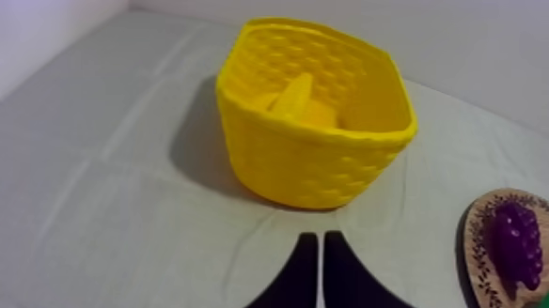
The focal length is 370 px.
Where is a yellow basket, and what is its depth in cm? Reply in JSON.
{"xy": [307, 159], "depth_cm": 30.5}
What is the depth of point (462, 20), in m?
0.606
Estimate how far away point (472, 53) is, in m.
0.648
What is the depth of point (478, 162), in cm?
54.7
